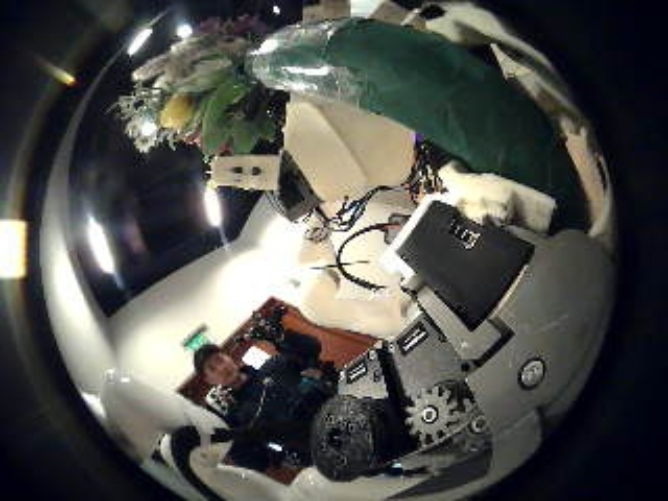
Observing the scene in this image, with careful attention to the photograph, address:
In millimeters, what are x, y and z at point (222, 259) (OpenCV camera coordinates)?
(-1588, 202, 2083)

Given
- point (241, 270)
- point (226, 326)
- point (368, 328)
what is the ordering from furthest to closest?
1. point (241, 270)
2. point (226, 326)
3. point (368, 328)

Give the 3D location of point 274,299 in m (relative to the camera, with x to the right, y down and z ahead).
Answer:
(-0.616, 0.605, 1.694)

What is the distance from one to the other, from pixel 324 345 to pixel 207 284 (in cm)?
158.9

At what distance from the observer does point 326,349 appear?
1389 mm

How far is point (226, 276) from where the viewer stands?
6.039ft

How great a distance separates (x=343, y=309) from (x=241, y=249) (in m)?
2.431

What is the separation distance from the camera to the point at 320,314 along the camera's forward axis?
39.6cm

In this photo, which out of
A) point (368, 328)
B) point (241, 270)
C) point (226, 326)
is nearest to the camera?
point (368, 328)

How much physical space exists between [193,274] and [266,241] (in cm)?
122.8

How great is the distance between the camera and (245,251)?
2.303 meters

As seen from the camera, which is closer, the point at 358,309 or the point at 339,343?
the point at 358,309

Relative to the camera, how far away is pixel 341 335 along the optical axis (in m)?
1.487

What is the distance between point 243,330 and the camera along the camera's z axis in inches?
51.33

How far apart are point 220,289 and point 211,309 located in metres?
0.313

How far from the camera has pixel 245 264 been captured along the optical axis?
208.2 cm

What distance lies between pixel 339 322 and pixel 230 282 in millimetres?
1883

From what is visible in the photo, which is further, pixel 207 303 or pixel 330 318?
pixel 207 303

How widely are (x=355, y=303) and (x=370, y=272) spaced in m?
1.646

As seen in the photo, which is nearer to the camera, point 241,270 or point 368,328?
point 368,328

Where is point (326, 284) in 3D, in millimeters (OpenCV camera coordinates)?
(-5, 104, 419)

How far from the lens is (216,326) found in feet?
4.147

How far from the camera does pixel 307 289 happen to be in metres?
0.417
